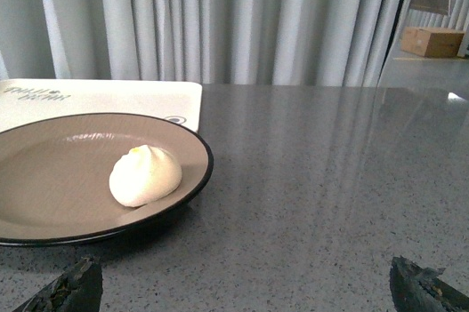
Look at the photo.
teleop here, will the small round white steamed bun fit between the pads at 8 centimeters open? Yep
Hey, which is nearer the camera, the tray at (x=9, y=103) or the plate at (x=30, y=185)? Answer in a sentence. Of the tray at (x=9, y=103) and the plate at (x=30, y=185), the shallower in depth is the plate.
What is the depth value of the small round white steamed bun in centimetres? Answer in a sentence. From where the picture was taken, the small round white steamed bun is about 25.8 centimeters away.
